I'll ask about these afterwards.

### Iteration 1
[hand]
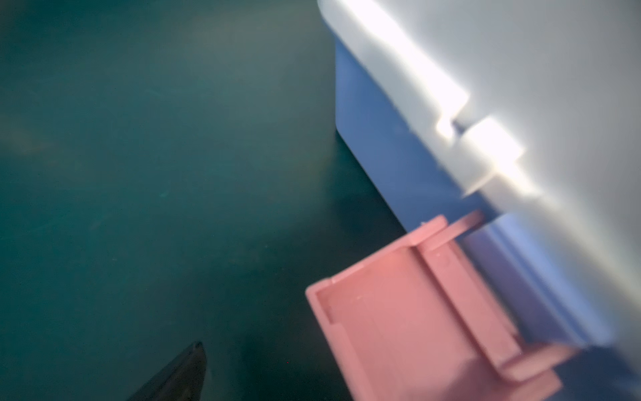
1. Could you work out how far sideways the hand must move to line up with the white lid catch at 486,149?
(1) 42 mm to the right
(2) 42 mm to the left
1

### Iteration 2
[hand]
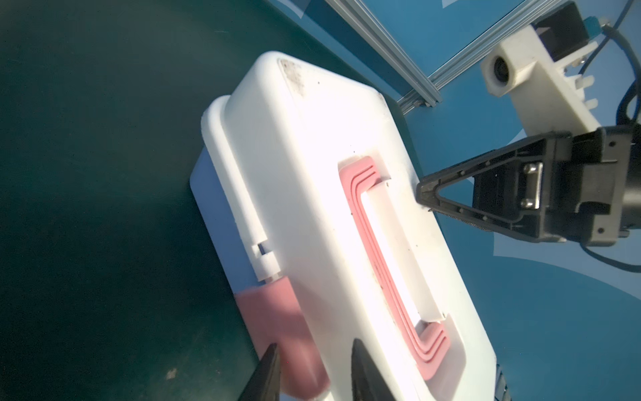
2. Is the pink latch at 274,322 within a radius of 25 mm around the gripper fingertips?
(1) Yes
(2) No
2
